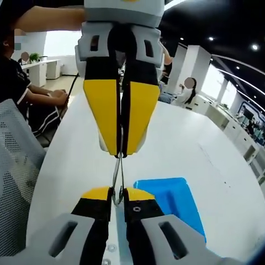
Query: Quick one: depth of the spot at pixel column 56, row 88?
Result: 2458 mm or so.
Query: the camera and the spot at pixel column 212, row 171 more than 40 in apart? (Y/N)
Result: N
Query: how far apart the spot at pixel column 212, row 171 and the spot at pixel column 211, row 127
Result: It's about 592 mm.
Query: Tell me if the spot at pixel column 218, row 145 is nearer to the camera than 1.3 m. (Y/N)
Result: Y
